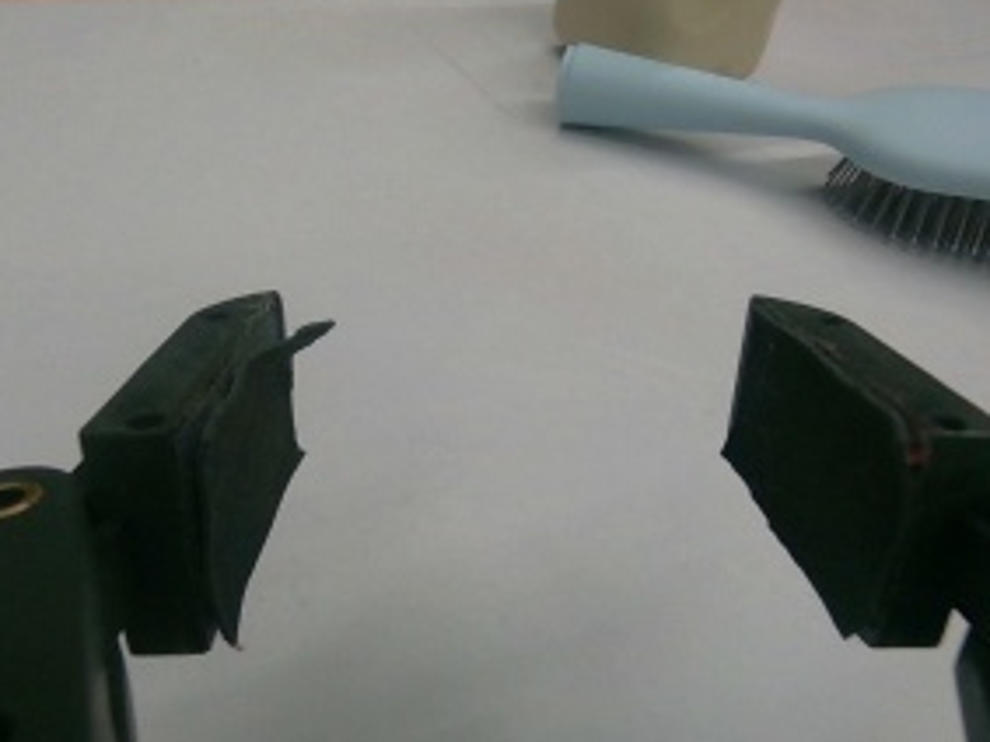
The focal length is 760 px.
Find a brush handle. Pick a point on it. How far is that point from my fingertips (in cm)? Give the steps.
Where the fingertips would meet: pixel (510, 366), depth ≈ 10.8 cm
Brush handle: pixel (620, 92), depth ≈ 29.0 cm
Ahead = object depth − fingertip depth = 29.0 − 10.8 = 18.2 cm
Right of the fingertips ≈ 5.1 cm
Down from the fingertips ≈ -11.3 cm
Straight-line distance = √(ahead² + right² + down²) = √(18.2² + 5.1² + (-11.3)²) = 22.0 cm
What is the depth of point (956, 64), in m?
0.426
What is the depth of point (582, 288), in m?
0.232
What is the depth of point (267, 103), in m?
0.300
